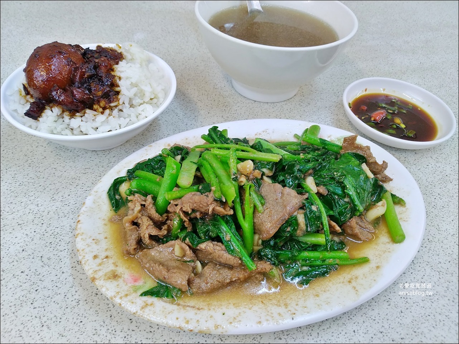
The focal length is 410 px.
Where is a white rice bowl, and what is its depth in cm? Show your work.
Pixel: (120, 114)
Opposite edges: (26, 126), (167, 80)
Span in the image = √((167 - 26)² + (126 - 80)²) = 148 px
Actual span ≈ 11.7 cm
Distance from the camera = focal length × actual span / span in the image = 410 × 11.7 / 148 = 32.4 cm
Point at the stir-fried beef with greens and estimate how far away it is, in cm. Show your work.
Pixel: (250, 210)
Opposite edges: (124, 224), (399, 198)
Span in the image = √((399 - 124)² + (224 - 198)²) = 276 px
Actual span ≈ 17.6 cm
Distance from the camera = focal length × actual span / span in the image = 410 × 17.6 / 276 = 26.1 cm
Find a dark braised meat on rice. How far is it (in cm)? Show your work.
Pixel: (71, 77)
Opposite edges: (26, 81), (113, 74)
Span in the image = √((113 - 26)² + (81 - 74)²) = 87 px
Actual span ≈ 6.6 cm
Distance from the camera = focal length × actual span / span in the image = 410 × 6.6 / 87 = 31.1 cm
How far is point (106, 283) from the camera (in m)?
0.236
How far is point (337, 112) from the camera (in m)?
0.389
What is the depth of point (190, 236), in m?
0.254
